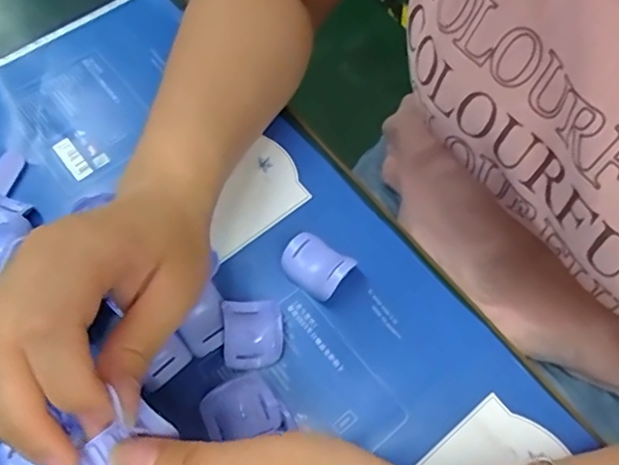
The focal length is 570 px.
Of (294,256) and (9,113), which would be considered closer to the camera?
(294,256)

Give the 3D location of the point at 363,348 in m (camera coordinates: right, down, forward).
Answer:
(0.029, 0.063, 0.313)

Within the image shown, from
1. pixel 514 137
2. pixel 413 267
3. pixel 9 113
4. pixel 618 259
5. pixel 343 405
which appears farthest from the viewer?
pixel 9 113

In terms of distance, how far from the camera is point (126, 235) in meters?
0.215

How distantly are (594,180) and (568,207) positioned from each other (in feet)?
0.072

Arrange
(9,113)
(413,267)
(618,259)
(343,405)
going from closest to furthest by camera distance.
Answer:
1. (618,259)
2. (343,405)
3. (413,267)
4. (9,113)

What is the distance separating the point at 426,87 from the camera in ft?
0.927

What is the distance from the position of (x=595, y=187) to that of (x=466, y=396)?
0.132m

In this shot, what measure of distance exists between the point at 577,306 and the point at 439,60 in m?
0.196

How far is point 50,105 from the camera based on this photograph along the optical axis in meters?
0.382

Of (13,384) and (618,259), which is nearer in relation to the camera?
(13,384)

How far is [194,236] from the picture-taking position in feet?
0.826

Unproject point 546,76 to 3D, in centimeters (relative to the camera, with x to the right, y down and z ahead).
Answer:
(9.8, -6.4, 23.4)

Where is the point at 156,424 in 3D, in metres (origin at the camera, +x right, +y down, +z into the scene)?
(-0.059, 0.074, 0.223)

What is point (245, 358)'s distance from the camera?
1.000 ft

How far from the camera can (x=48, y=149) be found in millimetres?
369

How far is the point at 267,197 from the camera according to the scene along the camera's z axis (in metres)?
0.350

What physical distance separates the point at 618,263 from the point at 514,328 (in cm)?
16.2

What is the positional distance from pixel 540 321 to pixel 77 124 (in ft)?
1.076

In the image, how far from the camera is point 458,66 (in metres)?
0.260

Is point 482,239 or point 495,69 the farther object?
point 482,239

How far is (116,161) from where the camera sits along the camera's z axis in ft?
1.196

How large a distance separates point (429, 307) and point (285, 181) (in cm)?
11.5
